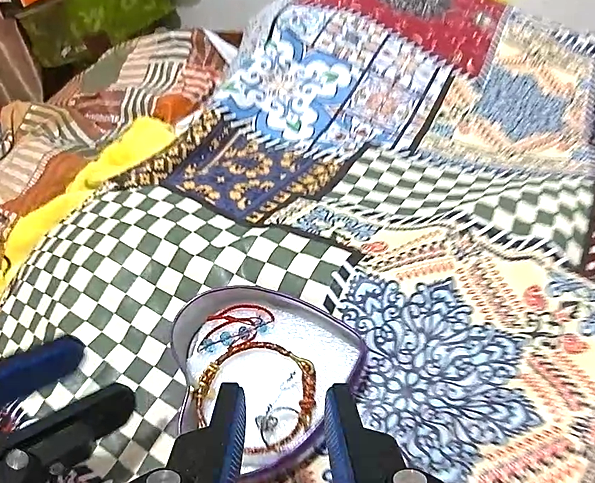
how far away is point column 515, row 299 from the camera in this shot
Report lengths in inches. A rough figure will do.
Point column 515, row 299 lies at roughly 9 inches from the camera.
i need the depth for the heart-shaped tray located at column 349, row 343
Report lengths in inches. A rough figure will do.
Seen from the camera, the heart-shaped tray located at column 349, row 343 lies at a depth of 8 inches.
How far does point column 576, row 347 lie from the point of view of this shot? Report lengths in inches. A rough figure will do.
Point column 576, row 347 sits 8 inches from the camera.
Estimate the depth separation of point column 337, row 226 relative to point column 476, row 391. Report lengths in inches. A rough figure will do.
From the viewpoint, point column 337, row 226 is farther than point column 476, row 391 by approximately 3 inches.
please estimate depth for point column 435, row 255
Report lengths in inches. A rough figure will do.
Point column 435, row 255 has a depth from the camera of 10 inches.
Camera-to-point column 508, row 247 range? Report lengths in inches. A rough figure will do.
In camera coordinates, point column 508, row 247 has a depth of 10 inches.
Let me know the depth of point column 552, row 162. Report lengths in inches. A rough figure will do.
The image puts point column 552, row 162 at a depth of 14 inches.
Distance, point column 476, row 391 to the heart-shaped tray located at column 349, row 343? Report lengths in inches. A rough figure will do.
As the crow flies, point column 476, row 391 to the heart-shaped tray located at column 349, row 343 is 3 inches.
